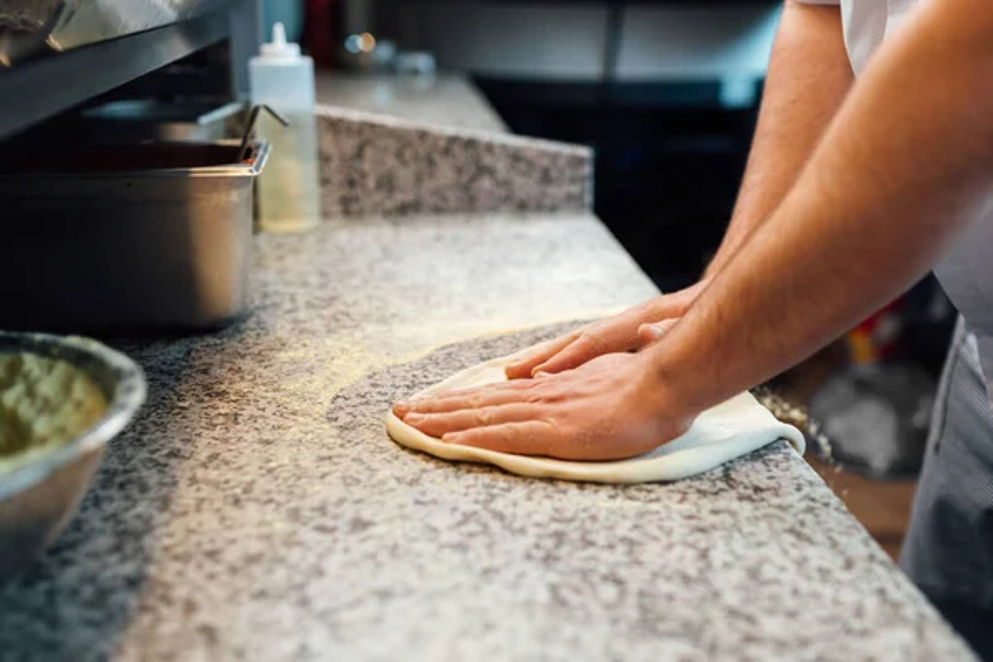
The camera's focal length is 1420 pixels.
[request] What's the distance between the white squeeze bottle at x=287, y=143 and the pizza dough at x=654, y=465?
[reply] about 672 mm
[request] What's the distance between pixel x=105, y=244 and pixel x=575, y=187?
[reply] about 616 mm
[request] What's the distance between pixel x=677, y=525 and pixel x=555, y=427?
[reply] about 115 mm
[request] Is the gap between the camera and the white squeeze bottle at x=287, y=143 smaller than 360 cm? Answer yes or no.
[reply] yes
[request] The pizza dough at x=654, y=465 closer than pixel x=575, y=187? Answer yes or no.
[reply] yes
